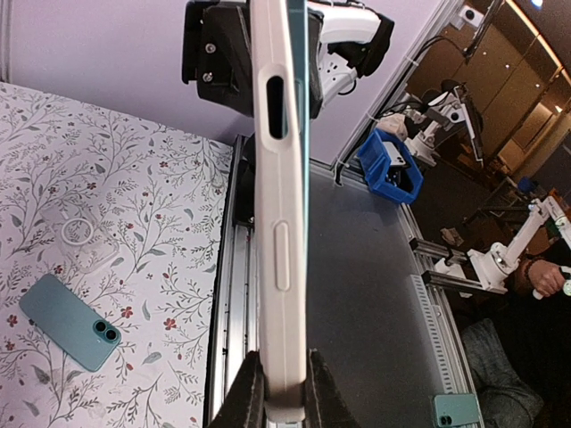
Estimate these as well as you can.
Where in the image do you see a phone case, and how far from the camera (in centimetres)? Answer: (278,223), 6.7 centimeters
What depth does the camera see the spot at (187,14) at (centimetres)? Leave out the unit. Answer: 16.7
